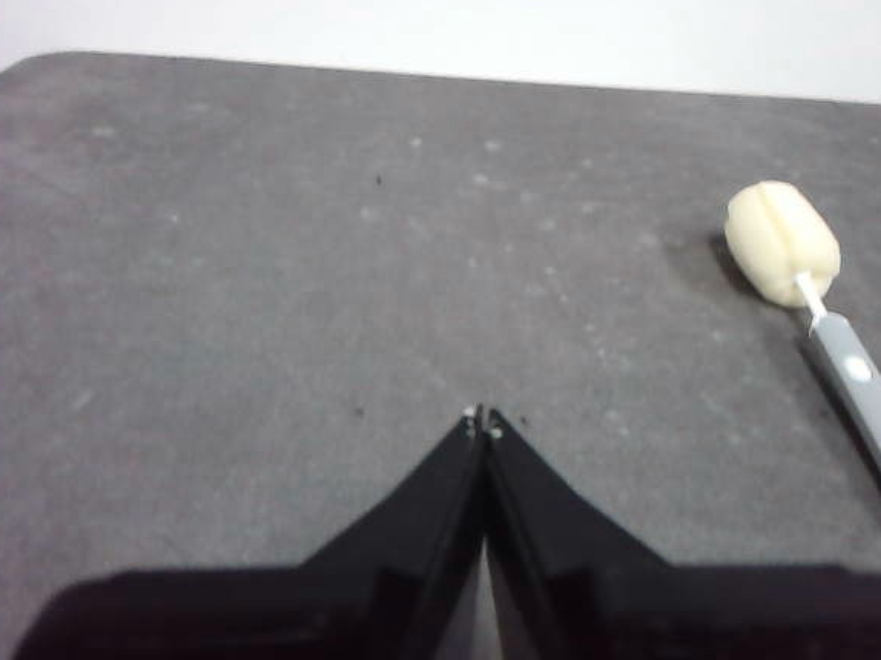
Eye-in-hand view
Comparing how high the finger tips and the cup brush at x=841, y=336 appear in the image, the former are lower.
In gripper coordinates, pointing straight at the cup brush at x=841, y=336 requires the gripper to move down.
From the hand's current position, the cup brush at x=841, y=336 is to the right.
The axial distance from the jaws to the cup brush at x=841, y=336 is 0.204 m.
